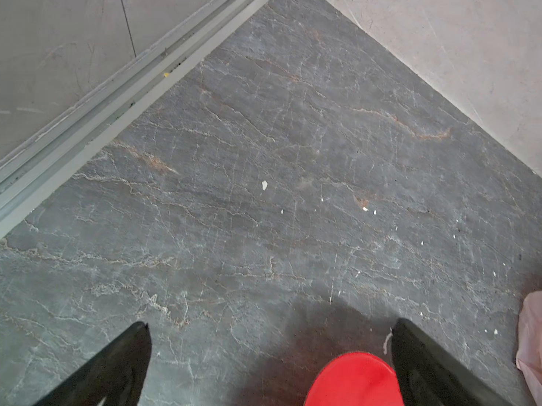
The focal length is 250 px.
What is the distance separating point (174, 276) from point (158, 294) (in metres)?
0.02

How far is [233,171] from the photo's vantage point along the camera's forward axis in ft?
0.90

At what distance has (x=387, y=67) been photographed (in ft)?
1.32

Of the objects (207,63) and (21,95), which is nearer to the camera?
(21,95)

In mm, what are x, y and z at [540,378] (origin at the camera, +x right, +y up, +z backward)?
(334, -204, -310)

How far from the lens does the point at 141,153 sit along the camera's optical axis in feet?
0.83

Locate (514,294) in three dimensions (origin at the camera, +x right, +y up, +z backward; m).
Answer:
(0.332, -0.116, -0.338)

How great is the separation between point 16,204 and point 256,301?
227mm

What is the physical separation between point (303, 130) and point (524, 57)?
35.1cm

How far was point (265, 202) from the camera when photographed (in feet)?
0.90

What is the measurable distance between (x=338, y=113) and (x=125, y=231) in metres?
0.29

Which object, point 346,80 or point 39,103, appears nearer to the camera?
point 39,103

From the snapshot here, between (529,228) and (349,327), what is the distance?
353mm

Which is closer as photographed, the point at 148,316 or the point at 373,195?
the point at 148,316

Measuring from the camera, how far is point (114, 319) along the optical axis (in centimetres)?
20.8

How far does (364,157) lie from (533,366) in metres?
0.32

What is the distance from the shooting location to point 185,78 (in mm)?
293

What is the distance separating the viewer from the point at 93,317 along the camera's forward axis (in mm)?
205

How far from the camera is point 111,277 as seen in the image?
216 mm

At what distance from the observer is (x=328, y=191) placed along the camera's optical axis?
0.30 meters

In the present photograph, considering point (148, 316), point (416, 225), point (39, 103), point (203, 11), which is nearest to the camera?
point (148, 316)

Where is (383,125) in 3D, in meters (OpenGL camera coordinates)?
(0.166, 0.106, -0.360)

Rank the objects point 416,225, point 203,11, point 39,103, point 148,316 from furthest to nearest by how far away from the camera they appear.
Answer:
point 203,11 → point 416,225 → point 39,103 → point 148,316
